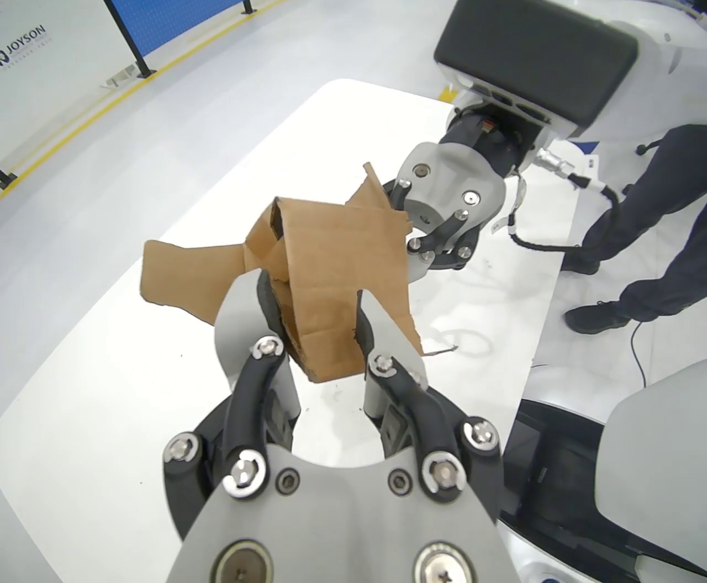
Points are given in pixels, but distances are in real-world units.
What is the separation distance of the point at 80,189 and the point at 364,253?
2202mm

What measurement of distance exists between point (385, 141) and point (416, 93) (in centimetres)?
166.4

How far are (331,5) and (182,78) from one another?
5.816 feet

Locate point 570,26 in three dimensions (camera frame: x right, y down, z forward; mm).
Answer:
(74, -88, 74)

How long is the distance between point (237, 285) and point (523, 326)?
0.37 meters

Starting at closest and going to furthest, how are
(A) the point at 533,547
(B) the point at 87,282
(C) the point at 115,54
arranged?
(A) the point at 533,547
(B) the point at 87,282
(C) the point at 115,54

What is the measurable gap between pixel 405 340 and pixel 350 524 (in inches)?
2.42

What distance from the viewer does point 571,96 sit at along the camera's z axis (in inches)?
3.23

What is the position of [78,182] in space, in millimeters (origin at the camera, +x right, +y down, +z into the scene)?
(-1653, -715, 1535)

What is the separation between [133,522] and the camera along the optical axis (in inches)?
10.65

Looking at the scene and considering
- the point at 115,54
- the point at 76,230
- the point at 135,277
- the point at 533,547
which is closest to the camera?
the point at 135,277

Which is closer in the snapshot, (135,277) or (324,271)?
(324,271)

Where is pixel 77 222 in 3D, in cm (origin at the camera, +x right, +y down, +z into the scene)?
(-148.0, -41.3, 138.2)

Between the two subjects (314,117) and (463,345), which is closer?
(463,345)

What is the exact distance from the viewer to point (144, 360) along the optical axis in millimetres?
354

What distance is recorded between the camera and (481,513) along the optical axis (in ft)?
0.18

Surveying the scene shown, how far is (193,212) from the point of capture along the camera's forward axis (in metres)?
0.47

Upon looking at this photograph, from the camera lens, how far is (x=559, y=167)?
0.18 meters

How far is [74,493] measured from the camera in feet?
0.93

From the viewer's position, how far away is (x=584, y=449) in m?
0.60

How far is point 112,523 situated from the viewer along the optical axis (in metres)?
0.27

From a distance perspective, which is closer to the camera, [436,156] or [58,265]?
[436,156]

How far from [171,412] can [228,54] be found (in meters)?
2.99
